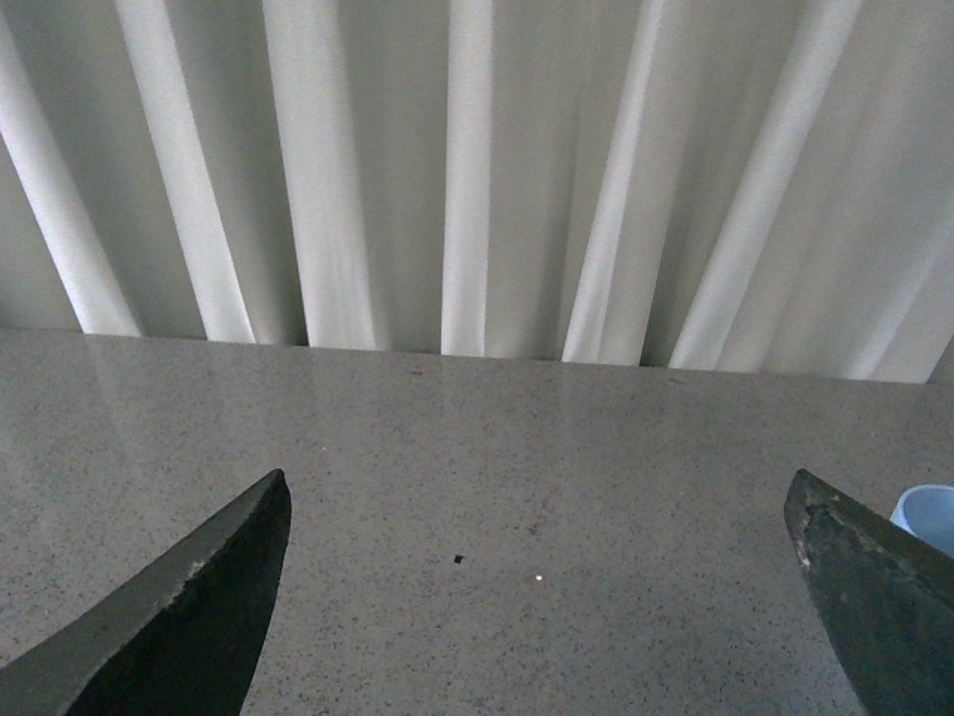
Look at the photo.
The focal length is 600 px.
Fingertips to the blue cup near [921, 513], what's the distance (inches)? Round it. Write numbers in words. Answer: fifteen inches
